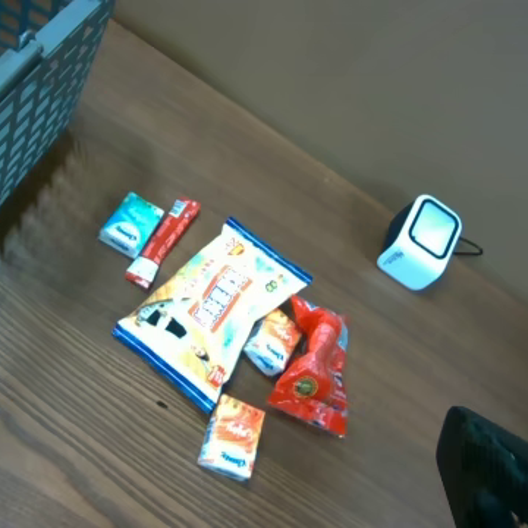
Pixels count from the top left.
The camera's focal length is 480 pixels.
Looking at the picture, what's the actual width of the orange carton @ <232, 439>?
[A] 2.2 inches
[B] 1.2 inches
[A] 2.2 inches
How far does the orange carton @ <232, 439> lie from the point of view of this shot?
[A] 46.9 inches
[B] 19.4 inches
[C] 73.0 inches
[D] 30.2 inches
[B] 19.4 inches
